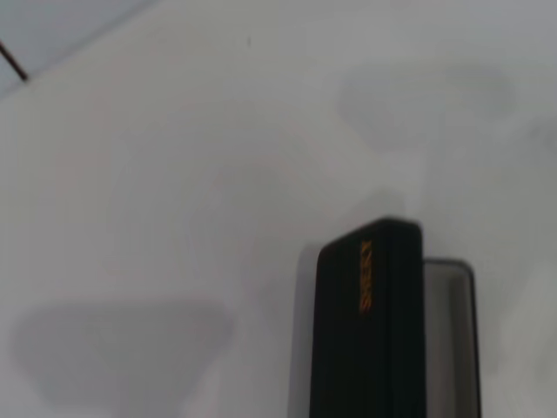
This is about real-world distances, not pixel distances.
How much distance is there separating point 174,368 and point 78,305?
68 mm

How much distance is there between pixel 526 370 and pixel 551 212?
9.5 centimetres

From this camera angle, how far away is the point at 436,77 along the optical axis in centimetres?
36.2

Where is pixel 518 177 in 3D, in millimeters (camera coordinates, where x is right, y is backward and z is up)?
(151, -328, 21)

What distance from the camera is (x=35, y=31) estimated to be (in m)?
0.343

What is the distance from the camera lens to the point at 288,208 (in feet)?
1.064

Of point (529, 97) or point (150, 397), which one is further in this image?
point (529, 97)

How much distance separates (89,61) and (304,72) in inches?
5.96

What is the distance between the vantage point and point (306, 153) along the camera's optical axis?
1.119 ft

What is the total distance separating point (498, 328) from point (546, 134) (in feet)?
0.437

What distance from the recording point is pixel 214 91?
1.191 ft

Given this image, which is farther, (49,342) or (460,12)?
(460,12)

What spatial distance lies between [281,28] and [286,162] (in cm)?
11.0

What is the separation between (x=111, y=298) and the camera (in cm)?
30.7

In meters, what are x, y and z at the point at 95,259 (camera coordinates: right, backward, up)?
(-0.105, -0.316, -0.028)

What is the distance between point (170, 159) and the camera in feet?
1.117

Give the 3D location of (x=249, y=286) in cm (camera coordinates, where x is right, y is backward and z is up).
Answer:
(-1.3, -30.6, -4.3)

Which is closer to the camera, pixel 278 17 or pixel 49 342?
pixel 49 342

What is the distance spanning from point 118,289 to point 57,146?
0.108 metres

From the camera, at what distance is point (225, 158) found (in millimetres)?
341

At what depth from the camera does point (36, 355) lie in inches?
11.66
